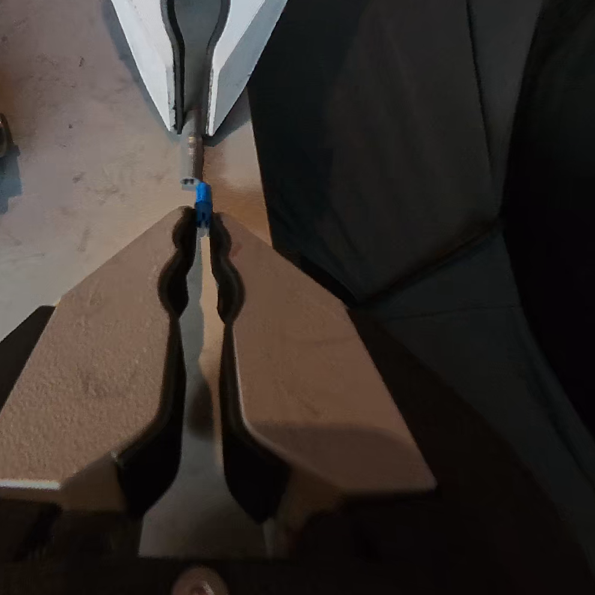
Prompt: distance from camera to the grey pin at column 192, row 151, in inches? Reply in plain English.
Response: Depth: 5.9 inches.

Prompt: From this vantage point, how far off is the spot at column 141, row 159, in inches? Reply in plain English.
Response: I'd say 5.9 inches.

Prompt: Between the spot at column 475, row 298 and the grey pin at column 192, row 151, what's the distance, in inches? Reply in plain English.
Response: I get 7.0 inches.

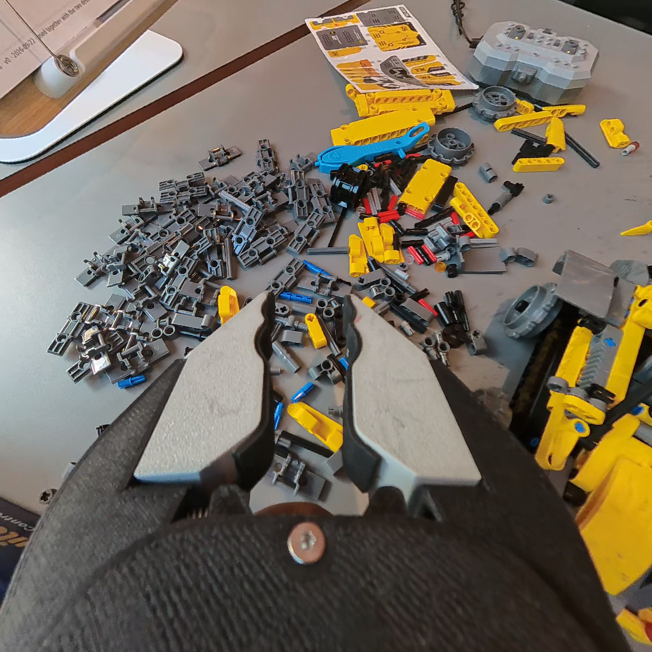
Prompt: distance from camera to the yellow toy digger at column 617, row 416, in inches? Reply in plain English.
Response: Depth: 5.4 inches.

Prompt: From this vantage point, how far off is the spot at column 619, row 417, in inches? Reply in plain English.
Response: I'd say 5.4 inches.

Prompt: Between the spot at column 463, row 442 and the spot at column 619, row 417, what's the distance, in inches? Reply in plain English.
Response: I get 4.5 inches.

